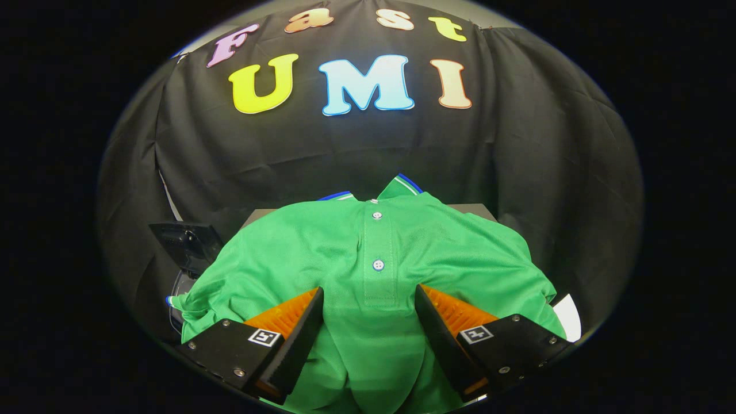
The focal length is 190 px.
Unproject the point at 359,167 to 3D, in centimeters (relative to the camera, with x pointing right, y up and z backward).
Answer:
(-5.4, 22.1, -74.0)

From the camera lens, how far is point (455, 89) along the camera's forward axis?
0.551m

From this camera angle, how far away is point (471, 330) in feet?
0.228

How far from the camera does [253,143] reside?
2.019 ft

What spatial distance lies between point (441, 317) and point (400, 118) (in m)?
0.734

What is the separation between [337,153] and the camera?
70.3 cm

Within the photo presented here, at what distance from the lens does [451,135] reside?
67.3 centimetres

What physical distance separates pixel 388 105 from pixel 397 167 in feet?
0.971

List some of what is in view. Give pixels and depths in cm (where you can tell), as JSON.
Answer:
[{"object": "black cloth wall", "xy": [517, 161], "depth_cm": 57.2}, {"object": "blue-edged collar", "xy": [402, 185]}, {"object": "dark table", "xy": [256, 216]}, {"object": "green polo shirt", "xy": [287, 259]}]

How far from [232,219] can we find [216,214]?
0.096 metres

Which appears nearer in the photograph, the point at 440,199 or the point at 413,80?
the point at 413,80

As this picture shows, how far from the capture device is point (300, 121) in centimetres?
61.6

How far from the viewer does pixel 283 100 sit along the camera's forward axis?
21.61 inches

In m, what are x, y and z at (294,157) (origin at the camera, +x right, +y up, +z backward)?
(-0.315, 0.265, -0.689)

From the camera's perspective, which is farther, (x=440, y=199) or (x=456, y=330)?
(x=440, y=199)

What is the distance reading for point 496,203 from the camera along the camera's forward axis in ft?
2.443

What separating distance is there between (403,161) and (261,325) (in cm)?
76.0
